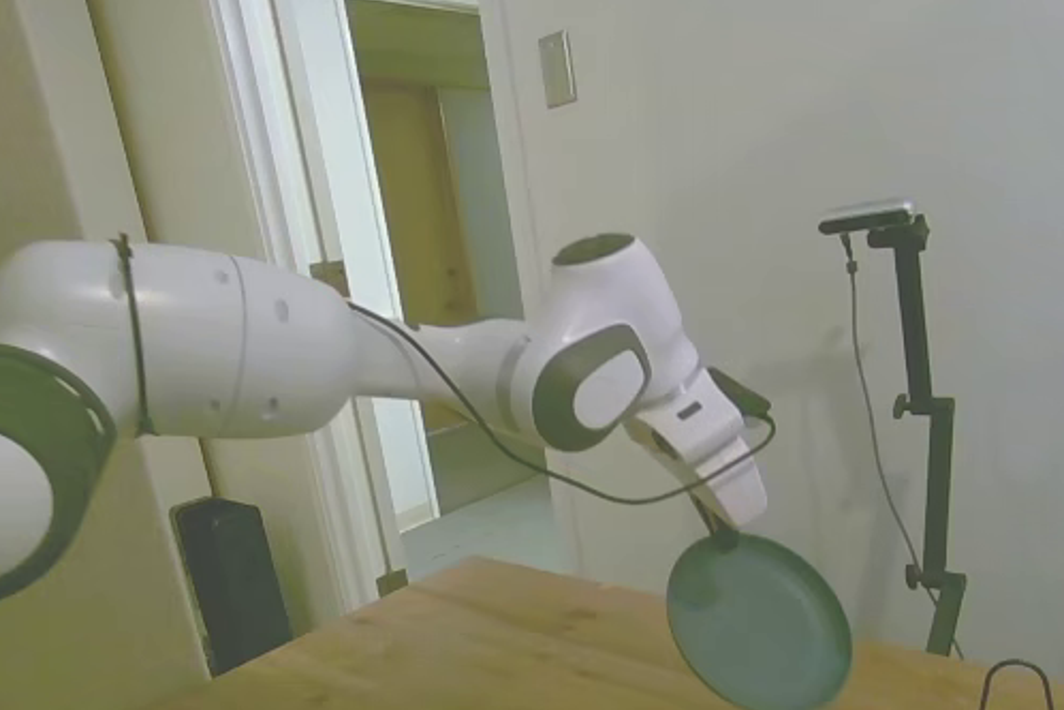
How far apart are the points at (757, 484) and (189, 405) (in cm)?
43.4
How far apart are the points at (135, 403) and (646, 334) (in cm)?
36.5
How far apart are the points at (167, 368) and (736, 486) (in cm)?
43.0
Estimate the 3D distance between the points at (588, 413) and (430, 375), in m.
0.14
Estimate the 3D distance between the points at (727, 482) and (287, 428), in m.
0.35
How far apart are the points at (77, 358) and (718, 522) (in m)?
0.56
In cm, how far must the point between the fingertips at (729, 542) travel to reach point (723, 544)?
1.7
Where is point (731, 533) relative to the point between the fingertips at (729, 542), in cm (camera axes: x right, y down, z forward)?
-0.1, -1.0, -1.7
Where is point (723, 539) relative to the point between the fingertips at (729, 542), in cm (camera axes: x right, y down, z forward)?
-0.9, -0.4, -1.8
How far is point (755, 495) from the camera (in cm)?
70.4
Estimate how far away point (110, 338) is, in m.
0.42
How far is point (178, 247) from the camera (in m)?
0.47
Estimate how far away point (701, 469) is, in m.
0.69
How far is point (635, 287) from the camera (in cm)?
64.7
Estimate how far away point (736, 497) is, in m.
0.70
